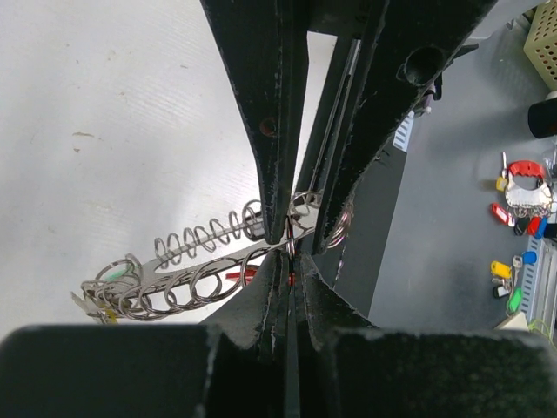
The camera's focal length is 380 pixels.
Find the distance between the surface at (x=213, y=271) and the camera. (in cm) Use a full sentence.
The surface at (x=213, y=271) appears at a camera distance of 16.3 cm.
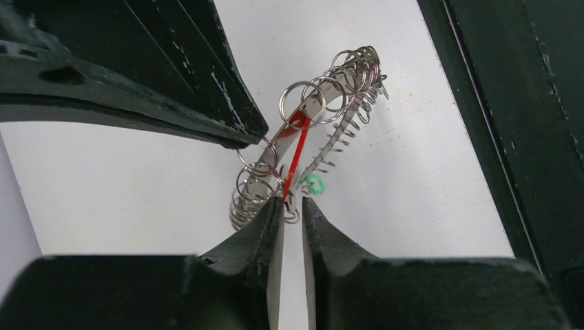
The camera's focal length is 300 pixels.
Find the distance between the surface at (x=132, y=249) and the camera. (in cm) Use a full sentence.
The surface at (x=132, y=249) appears at a camera distance of 48.2 cm.
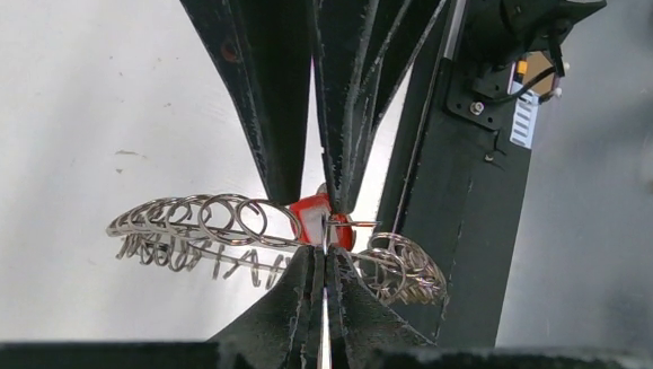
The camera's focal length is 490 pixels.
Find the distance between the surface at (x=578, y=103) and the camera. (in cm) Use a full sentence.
The surface at (x=578, y=103) appears at a camera distance of 58.2 cm.
